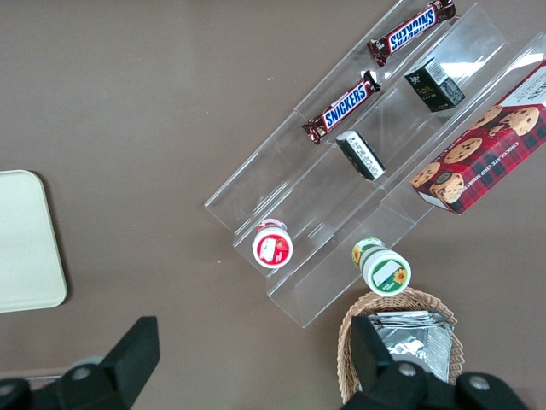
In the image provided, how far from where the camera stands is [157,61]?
0.564m

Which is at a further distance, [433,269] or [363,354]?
[433,269]

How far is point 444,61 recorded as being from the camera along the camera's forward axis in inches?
20.72

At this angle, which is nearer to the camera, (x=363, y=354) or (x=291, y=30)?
(x=363, y=354)

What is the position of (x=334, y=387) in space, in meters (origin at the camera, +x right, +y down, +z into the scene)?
(0.111, 0.364, 0.670)

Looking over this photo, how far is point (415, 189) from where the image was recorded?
42.9 cm

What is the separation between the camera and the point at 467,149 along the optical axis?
376 millimetres

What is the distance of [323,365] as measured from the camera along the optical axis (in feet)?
2.176

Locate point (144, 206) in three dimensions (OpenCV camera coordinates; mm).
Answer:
(-238, 7, 603)

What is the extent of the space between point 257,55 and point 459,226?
47.0 cm

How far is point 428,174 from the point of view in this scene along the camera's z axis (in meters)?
0.399

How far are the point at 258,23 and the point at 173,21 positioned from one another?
0.139 metres

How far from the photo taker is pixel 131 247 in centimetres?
61.6

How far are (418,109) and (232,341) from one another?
1.771 feet

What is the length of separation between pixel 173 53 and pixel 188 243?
1.067ft

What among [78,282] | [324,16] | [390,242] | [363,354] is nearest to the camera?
[363,354]

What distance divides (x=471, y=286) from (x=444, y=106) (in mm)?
371

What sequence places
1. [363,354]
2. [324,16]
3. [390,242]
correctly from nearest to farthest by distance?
[363,354] → [390,242] → [324,16]

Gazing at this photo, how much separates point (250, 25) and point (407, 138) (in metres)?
0.327

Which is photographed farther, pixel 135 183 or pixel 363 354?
pixel 135 183

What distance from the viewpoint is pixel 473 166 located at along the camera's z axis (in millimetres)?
352

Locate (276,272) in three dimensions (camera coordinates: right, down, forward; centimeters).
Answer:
(-0.3, 12.5, 59.9)

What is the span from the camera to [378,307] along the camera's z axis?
627 mm
